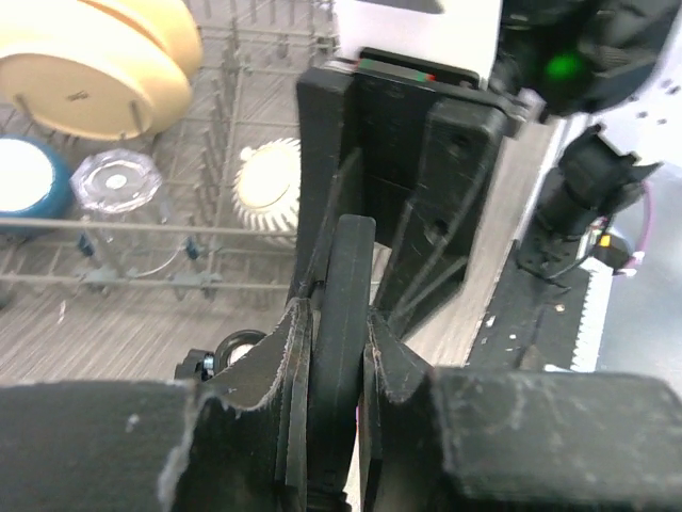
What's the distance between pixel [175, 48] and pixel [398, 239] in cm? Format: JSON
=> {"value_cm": 40.8}
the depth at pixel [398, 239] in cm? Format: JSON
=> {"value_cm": 16.4}
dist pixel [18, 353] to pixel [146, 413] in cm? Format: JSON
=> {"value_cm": 45.4}
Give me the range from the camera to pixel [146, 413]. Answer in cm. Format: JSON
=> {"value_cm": 3.2}
